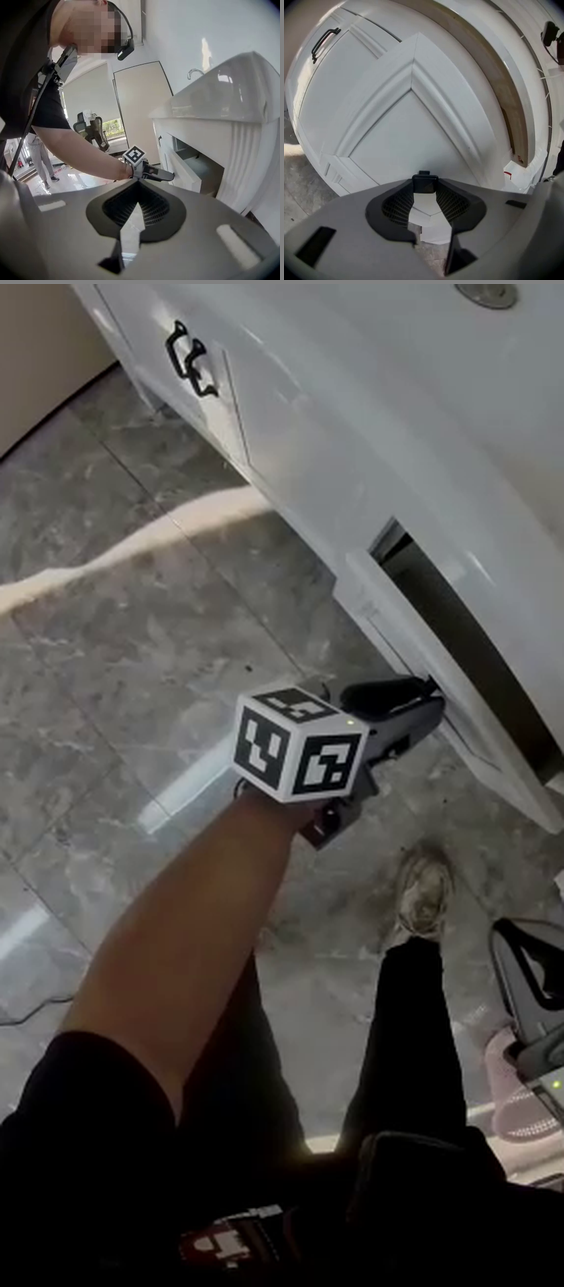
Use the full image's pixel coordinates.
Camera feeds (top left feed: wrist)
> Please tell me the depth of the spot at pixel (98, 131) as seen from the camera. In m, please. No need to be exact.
approximately 1.5 m
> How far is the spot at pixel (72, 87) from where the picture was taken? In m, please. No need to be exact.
approximately 1.9 m
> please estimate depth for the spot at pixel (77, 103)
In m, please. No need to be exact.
approximately 2.0 m
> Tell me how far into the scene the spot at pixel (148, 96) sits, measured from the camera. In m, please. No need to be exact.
approximately 1.2 m
